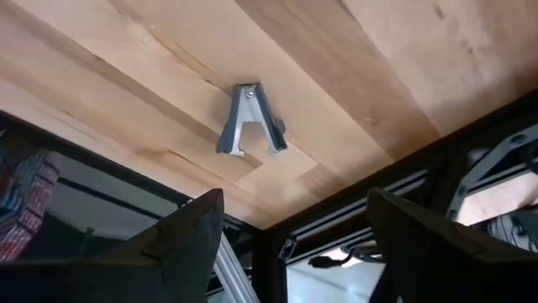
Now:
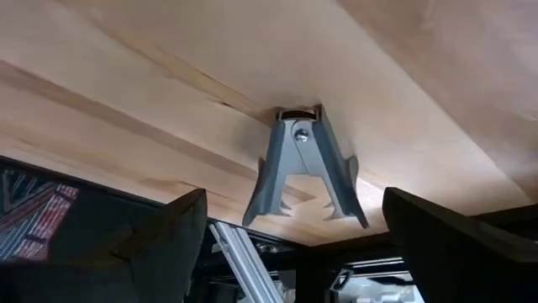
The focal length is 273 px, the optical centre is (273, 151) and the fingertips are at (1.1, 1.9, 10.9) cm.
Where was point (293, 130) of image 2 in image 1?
[245, 92]
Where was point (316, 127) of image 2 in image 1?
[257, 90]
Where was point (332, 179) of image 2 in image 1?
[268, 128]
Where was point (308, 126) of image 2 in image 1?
[252, 90]
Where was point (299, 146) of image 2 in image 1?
[248, 103]
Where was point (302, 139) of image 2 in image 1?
[249, 97]
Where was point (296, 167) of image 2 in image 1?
[247, 118]
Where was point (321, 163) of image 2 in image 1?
[261, 117]
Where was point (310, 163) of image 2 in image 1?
[255, 115]
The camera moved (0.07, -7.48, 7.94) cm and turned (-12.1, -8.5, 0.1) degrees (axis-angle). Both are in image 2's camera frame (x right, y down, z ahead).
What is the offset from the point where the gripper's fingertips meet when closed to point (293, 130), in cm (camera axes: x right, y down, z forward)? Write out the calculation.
Match in image 1: (245, 92)
Lens distortion: small
With the camera's turn undone = (245, 92) rotated by (12.1, 8.5, -0.1) degrees = (285, 28)
Shift in y = 28 − 130 = -102 px
Pixels from centre = 28 − 151 = -123 px
Depth = (focal length × move down − pixels from centre × move ahead) ÷ shift = (273 × (-7.48) − (-123) × 7.94) ÷ (-102) = (-2042.04 − (-976.62)) ÷ (-102) = -1065.42 ÷ (-102) = 10.4 cm
Right of the camera = (x − centre x) × depth ÷ focal length = (293 − 273) × 10.4 ÷ 273 = 0.8 cm
Down from the camera = (y − centre y) × depth ÷ focal length = (130 − 151) × 10.4 ÷ 273 = -0.8 cm
Offset = (right, down, depth) − fingertips = (0.8, -0.8, 10.4) − (1.1, 1.9, 10.9) = (-0.3, -2.7, -0.5) cm
Is that point where the fingertips would close? no
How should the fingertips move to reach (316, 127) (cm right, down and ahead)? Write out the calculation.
Match in image 1: (257, 90)
Lens distortion: small
With the camera's turn undone = (257, 90) rotated by (12.1, 8.5, -0.1) degrees = (298, 25)
Shift in y = 25 − 127 = -102 px
Pixels from centre = 25 − 151 = -126 px
Depth = (focal length × move down − pixels from centre × move ahead) ÷ shift = (273 × (-7.48) − (-126) × 7.94) ÷ (-102) = (-2042.04 − (-1000.44)) ÷ (-102) = -1041.6 ÷ (-102) = 10.2 cm
Right of the camera = (x − centre x) × depth ÷ focal length = (316 − 273) × 10.2 ÷ 273 = 1.6 cm
Down from the camera = (y − centre y) × depth ÷ focal length = (127 − 151) × 10.2 ÷ 273 = -0.9 cm
Offset = (right, down, depth) − fingertips = (1.6, -0.9, 10.2) − (1.1, 1.9, 10.9) = (0.5, -2.8, -0.7) cm
Is that point where the fingertips would close? no
